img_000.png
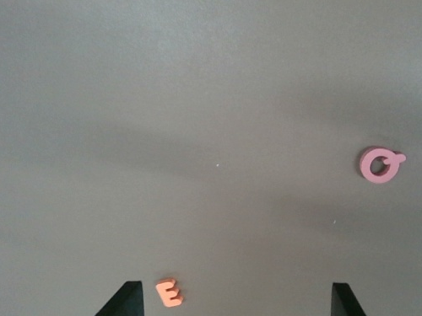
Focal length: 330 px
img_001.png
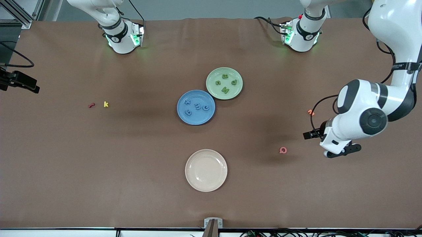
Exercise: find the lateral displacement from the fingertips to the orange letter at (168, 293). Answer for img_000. 89 millimeters left
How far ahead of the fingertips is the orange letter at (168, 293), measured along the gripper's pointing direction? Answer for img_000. Approx. 190 millimeters
